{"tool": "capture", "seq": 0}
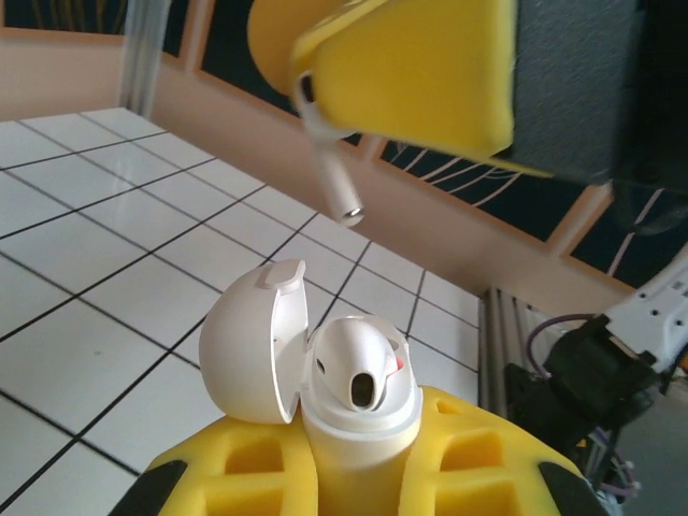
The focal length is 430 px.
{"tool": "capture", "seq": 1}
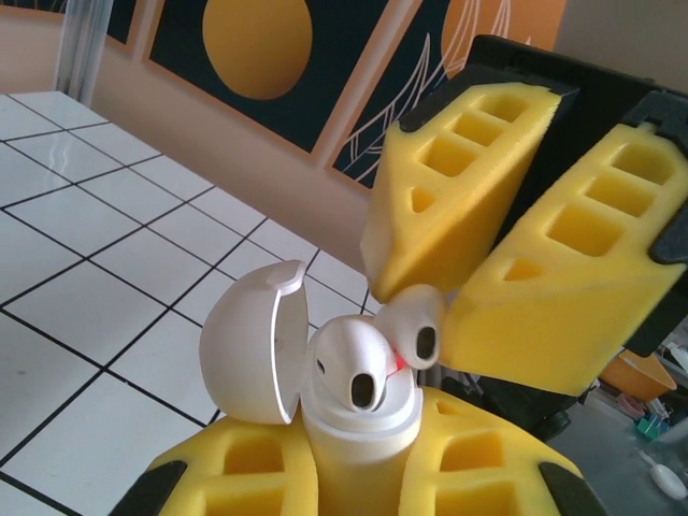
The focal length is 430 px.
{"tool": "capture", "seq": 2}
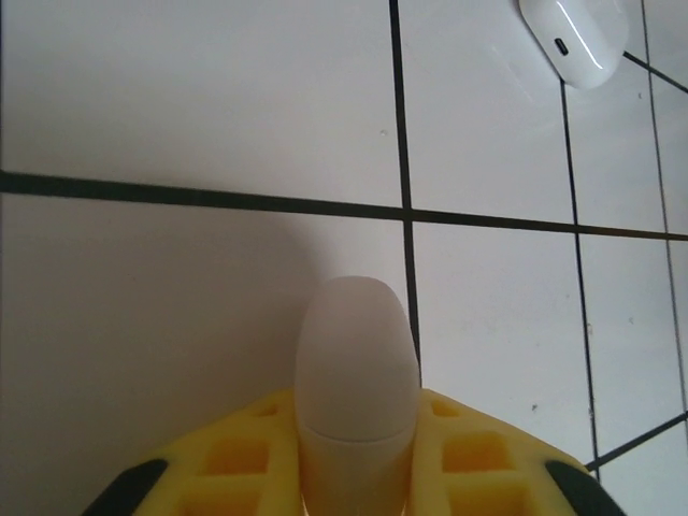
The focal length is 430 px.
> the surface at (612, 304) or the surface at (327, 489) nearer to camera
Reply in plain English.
The surface at (327, 489) is the nearer one.
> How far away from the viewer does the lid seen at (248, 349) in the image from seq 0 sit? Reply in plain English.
Its depth is about 6.5 centimeters.
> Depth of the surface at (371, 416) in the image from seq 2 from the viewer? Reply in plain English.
About 6.4 centimeters from the camera.
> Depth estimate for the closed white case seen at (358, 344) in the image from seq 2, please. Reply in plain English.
Estimated at 6.7 centimeters.
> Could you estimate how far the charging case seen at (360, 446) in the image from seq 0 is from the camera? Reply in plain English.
6.4 centimeters.
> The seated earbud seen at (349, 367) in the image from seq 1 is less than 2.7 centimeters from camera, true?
No.
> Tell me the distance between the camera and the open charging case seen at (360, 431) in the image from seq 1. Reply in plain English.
Somewhere near 6.5 centimeters.
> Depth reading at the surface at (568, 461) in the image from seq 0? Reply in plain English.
I'd estimate 6.3 centimeters.
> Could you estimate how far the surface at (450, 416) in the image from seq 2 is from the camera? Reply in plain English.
Somewhere near 7.9 centimeters.
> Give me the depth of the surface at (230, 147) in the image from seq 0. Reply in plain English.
Maybe 77.5 centimeters.
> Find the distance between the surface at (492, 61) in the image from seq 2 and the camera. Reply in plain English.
Estimated at 16.1 centimeters.
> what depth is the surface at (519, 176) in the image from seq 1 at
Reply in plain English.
Close to 10.4 centimeters.
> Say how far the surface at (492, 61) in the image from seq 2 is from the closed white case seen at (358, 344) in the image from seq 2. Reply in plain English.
About 14.1 centimeters.
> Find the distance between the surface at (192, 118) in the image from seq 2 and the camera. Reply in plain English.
The surface at (192, 118) in the image from seq 2 sits about 9.6 centimeters away.
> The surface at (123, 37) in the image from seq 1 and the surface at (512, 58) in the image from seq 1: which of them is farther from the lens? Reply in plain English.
The surface at (123, 37) in the image from seq 1.
